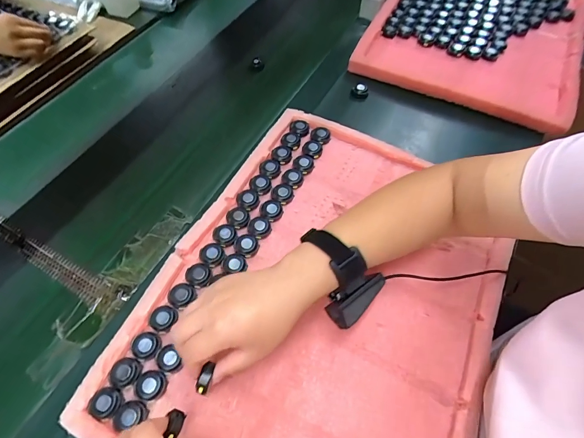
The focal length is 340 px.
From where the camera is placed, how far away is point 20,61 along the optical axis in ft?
2.045

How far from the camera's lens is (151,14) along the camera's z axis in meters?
0.806

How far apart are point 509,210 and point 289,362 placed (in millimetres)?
277

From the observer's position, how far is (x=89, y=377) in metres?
0.356

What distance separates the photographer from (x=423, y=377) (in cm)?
37.2

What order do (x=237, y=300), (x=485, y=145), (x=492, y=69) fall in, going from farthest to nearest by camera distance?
(x=492, y=69) → (x=485, y=145) → (x=237, y=300)

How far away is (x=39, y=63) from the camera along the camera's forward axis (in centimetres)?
63.1

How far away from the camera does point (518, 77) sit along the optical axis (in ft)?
2.083

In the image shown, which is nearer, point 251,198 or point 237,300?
point 237,300

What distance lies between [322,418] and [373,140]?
390 millimetres

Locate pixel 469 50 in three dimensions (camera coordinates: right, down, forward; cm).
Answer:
(34.3, -32.6, 65.6)

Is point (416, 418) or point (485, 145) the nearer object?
point (416, 418)

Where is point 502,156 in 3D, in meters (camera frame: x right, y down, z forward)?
(0.216, -0.065, 0.348)

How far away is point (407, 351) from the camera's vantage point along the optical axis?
1.262ft

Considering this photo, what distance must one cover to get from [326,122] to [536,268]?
1.315 feet

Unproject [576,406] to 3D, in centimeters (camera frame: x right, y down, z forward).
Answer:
(20.6, 13.6, 24.5)

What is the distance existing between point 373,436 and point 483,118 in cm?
53.5

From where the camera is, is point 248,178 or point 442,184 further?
point 248,178

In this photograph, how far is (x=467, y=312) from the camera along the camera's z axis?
1.326ft

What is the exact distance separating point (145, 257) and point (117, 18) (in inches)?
25.25

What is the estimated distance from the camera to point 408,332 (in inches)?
15.54

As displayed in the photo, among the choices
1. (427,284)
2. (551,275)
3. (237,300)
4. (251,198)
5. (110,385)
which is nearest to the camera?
(237,300)

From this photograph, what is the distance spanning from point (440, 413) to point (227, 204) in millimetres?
350
